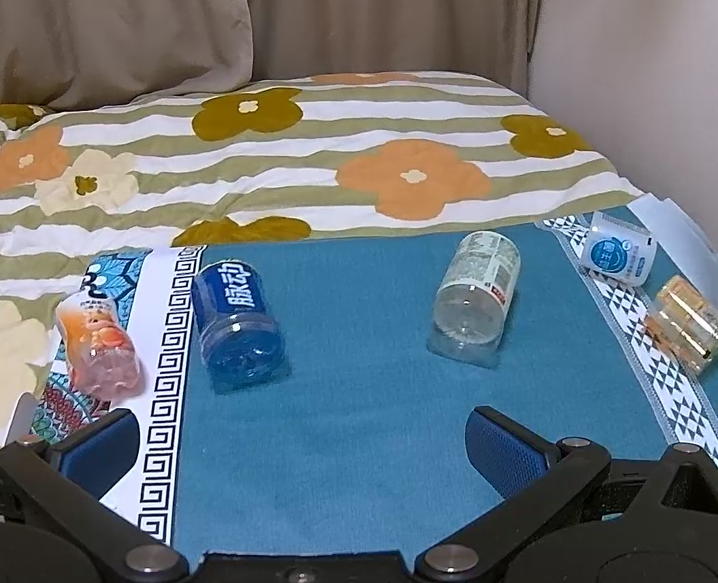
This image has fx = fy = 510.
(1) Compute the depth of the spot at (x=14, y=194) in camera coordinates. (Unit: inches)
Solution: approx. 36.6 in
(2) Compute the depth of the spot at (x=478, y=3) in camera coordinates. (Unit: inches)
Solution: approx. 52.4 in
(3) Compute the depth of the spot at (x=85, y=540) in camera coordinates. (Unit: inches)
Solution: approx. 2.3 in
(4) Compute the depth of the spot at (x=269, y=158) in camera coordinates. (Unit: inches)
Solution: approx. 38.7 in
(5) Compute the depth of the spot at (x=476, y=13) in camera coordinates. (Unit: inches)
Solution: approx. 53.3 in
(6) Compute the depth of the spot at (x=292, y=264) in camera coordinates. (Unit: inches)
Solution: approx. 19.4 in
